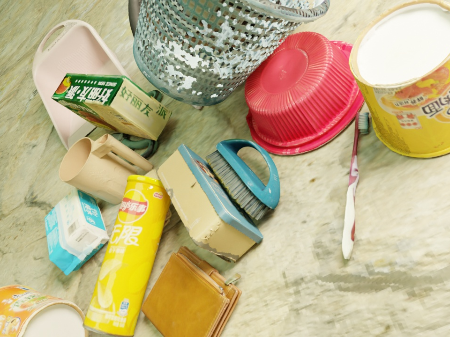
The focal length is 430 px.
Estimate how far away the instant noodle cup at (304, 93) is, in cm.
58.8
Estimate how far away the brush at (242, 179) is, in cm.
57.0
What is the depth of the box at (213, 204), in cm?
56.2
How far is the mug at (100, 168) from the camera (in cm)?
74.0
